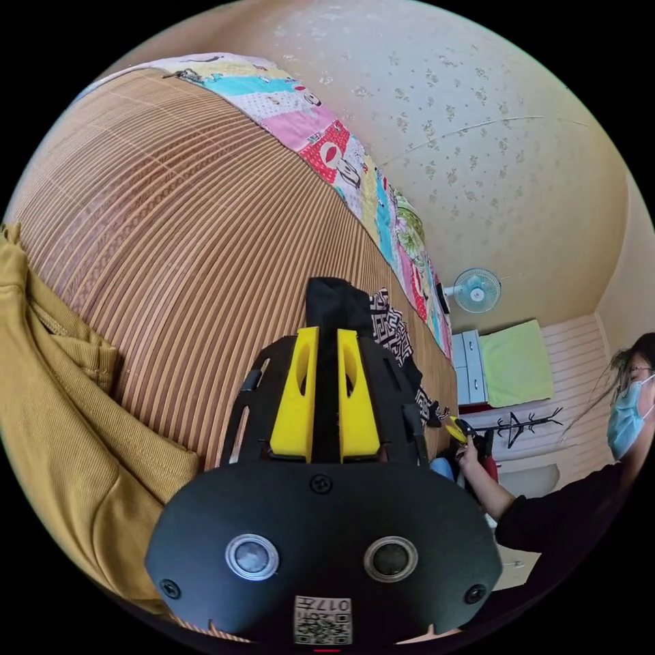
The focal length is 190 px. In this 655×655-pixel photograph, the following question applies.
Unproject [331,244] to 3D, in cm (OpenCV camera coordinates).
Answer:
(0.1, -16.3, 32.4)

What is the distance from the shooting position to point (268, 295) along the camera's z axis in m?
0.204

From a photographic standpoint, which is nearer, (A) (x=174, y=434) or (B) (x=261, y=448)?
(B) (x=261, y=448)

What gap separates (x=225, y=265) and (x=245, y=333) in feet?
0.238

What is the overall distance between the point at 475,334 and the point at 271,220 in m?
2.581

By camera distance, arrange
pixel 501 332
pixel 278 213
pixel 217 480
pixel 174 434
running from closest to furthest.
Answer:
1. pixel 217 480
2. pixel 174 434
3. pixel 278 213
4. pixel 501 332

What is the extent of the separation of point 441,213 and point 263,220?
1351 millimetres

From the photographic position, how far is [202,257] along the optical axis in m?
0.149

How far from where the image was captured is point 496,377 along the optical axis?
1.769 meters

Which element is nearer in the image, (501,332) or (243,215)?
(243,215)

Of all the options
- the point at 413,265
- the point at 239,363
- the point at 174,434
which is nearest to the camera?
the point at 174,434

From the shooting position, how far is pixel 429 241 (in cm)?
124.7

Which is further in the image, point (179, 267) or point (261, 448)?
point (179, 267)

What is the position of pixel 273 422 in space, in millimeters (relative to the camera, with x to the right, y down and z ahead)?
(-23, 34, 70)

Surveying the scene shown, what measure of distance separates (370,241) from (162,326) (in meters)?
0.490

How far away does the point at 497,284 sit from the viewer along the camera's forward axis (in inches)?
42.46

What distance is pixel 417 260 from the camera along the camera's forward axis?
0.921 meters

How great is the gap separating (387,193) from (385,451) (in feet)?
3.813

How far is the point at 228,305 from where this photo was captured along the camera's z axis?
0.545ft

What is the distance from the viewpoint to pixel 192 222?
0.461 feet

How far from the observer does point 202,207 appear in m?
0.150

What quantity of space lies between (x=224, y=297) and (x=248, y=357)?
0.201ft

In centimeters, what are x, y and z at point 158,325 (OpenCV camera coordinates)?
(-13.5, -0.8, 11.4)
